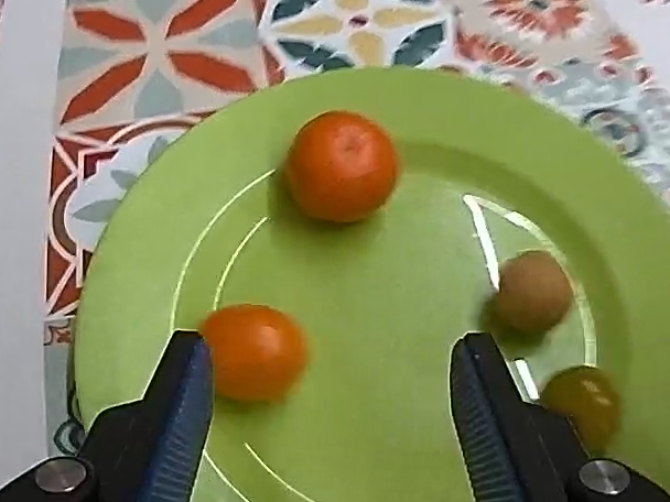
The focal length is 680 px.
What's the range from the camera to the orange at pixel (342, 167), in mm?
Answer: It's roughly 235 mm from the lens.
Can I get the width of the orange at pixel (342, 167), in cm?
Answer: Probably around 3.9 cm.
